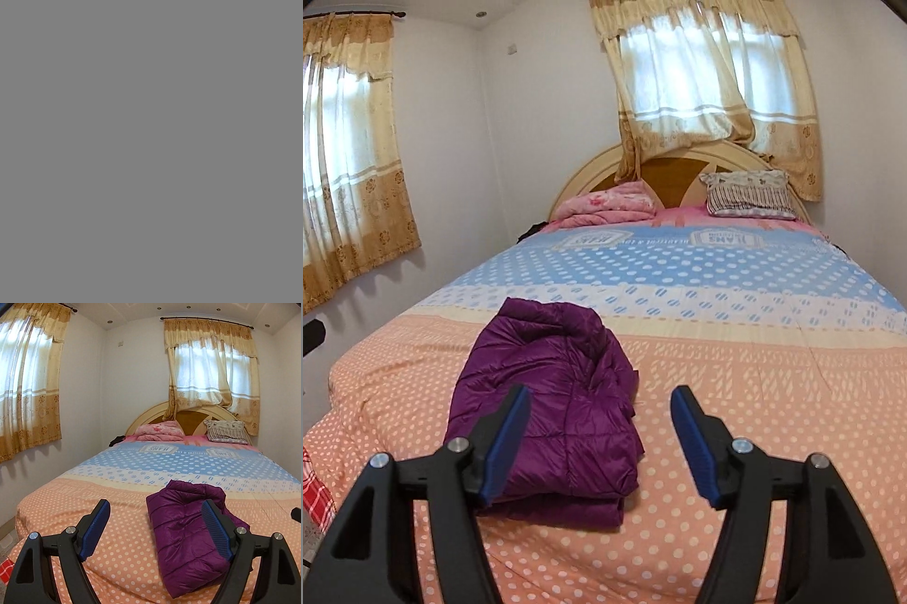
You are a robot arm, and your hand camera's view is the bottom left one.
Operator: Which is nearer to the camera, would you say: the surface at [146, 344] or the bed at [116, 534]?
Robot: the bed at [116, 534]
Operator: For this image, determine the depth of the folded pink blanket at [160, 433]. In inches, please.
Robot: around 63.9 in
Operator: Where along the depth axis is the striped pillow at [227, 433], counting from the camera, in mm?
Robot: around 1621 mm
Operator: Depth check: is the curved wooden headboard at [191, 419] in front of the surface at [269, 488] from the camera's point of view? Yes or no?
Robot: no
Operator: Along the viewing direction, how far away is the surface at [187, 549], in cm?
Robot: around 23.7 cm
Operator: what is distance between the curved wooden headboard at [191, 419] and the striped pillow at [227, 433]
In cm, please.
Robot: around 54.5 cm
